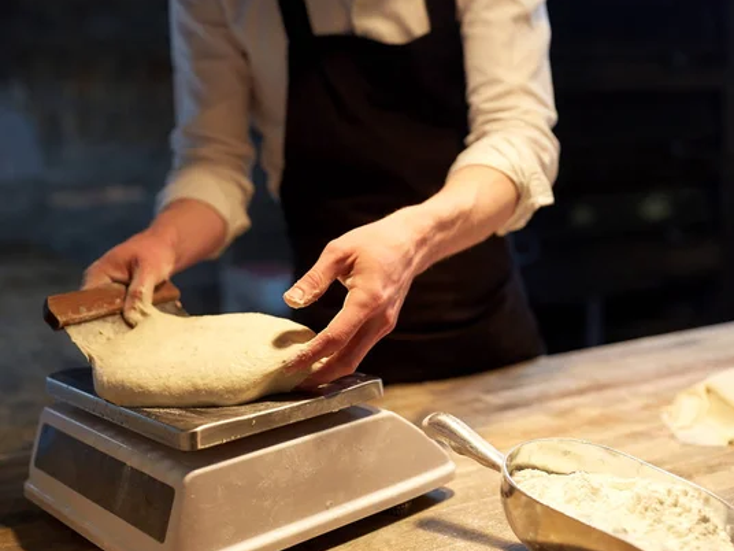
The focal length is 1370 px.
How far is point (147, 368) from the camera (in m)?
1.182
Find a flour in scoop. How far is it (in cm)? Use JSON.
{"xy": [651, 524], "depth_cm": 107.5}
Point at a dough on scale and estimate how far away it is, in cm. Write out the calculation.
Position in the image: (199, 359)
Edges: (92, 368), (311, 337)
Size in pixels = √((311 − 92)² + (368 − 337)²) = 221 px
True size ≈ 19.0 cm
Distance = focal length × true size / size in pixels = 1370 × 19.0 / 221 = 117.8 cm
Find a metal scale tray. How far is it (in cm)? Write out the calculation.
Position in the image: (212, 417)
Edges: (51, 395), (380, 395)
Size in pixels = 380 − 51 = 329 px
True size ≈ 27.1 cm
Distance = focal length × true size / size in pixels = 1370 × 27.1 / 329 = 112.8 cm
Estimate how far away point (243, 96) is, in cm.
171.1
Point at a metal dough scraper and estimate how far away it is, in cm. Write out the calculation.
Position in the image: (100, 313)
Edges: (47, 322), (178, 299)
Size in pixels = √((178 − 47)² + (322 − 299)²) = 133 px
True size ≈ 12.9 cm
Distance = focal length × true size / size in pixels = 1370 × 12.9 / 133 = 132.9 cm
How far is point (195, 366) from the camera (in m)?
1.169
